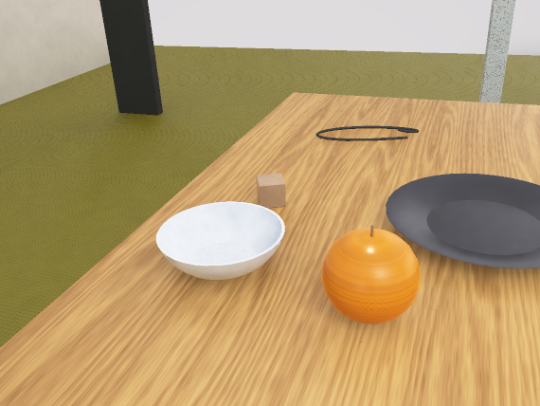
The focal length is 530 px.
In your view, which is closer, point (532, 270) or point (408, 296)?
point (408, 296)

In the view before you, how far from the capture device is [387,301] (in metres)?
0.42

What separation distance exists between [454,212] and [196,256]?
12.05 inches

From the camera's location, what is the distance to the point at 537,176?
717 mm

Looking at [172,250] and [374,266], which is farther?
[172,250]

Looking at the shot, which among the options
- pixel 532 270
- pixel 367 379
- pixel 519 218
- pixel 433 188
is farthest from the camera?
pixel 433 188

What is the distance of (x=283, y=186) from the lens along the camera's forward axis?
65.6 centimetres

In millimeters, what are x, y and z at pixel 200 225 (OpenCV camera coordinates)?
(-78, 25, 593)

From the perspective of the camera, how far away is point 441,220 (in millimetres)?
613

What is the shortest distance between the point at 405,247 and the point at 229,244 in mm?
213

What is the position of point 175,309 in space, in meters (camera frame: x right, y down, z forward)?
(-0.087, 0.098, 0.494)

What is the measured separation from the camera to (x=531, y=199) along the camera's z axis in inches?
24.98

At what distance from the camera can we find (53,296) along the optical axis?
1702 mm

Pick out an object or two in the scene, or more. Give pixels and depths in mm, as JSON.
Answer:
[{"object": "bowl", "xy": [221, 239], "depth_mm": 592}, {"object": "block", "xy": [271, 191], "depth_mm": 657}, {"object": "plate", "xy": [488, 220], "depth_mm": 608}]

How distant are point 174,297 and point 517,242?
1.188 ft

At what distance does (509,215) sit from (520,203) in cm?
3.3

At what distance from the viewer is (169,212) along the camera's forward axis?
0.67 meters

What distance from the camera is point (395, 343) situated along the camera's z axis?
1.442 ft
